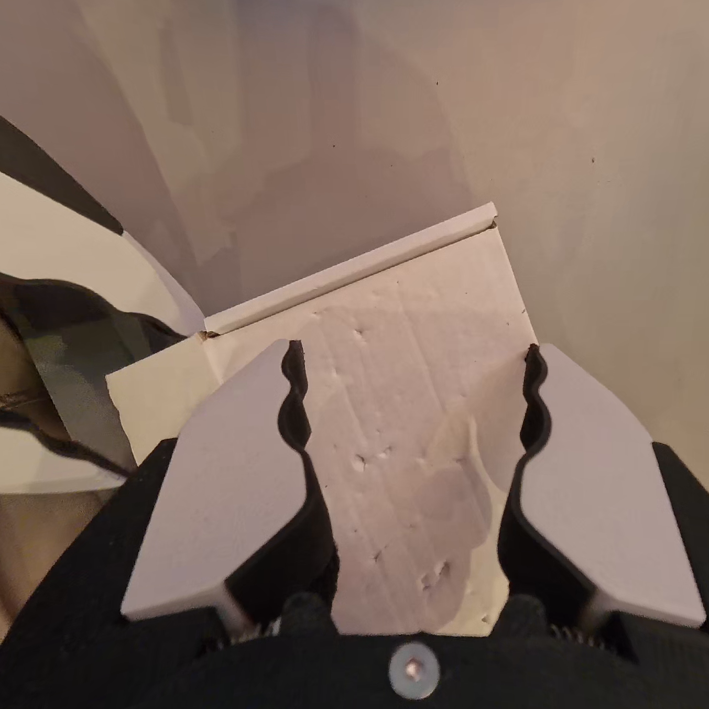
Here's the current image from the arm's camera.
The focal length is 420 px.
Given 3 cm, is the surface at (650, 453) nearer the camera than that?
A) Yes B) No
B
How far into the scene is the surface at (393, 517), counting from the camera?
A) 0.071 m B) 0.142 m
B
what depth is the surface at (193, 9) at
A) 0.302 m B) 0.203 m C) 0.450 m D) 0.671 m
B
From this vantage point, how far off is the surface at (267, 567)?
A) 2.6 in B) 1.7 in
A
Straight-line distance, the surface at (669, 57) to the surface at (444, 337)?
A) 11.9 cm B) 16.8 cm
B
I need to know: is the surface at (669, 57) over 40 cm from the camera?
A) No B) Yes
A
